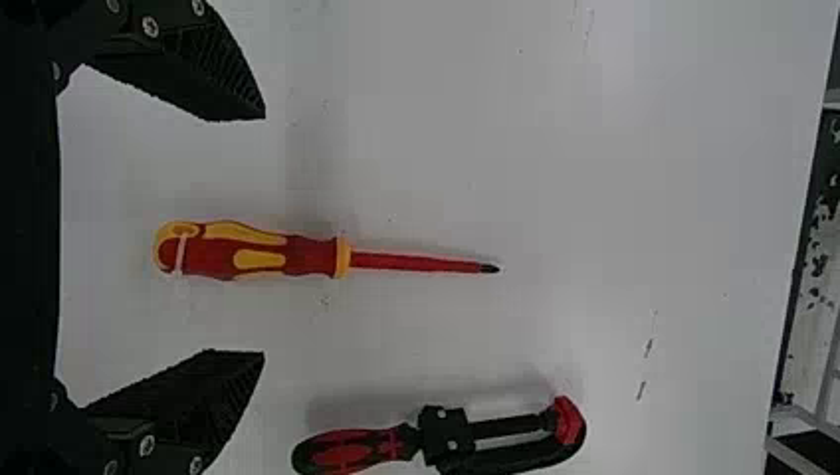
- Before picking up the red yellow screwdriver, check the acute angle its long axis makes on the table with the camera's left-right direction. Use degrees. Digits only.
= 4
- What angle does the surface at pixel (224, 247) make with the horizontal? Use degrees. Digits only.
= 19
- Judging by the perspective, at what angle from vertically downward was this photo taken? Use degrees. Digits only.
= 18
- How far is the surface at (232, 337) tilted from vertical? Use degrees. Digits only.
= 90
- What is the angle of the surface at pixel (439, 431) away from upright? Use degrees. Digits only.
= 20
